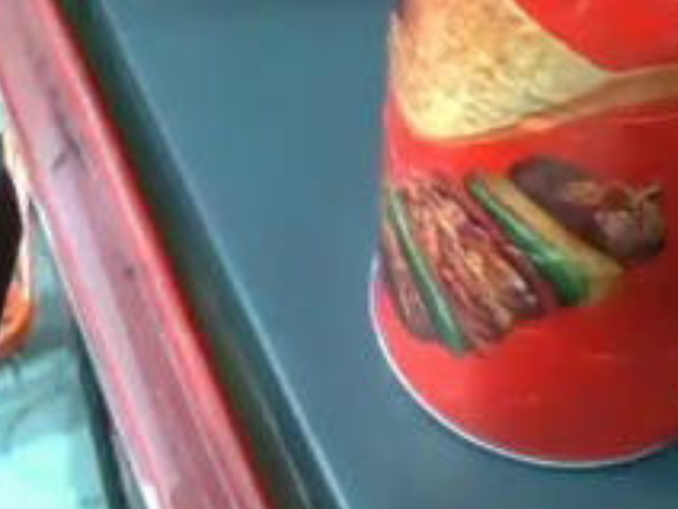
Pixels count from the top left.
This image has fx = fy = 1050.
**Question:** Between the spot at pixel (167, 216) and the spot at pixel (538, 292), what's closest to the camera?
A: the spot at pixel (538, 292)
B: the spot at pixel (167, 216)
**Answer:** A

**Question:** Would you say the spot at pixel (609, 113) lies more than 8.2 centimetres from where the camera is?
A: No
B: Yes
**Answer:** B

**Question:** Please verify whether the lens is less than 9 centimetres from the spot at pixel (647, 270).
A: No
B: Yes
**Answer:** A

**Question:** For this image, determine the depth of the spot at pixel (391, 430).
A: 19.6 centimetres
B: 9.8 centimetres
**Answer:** A

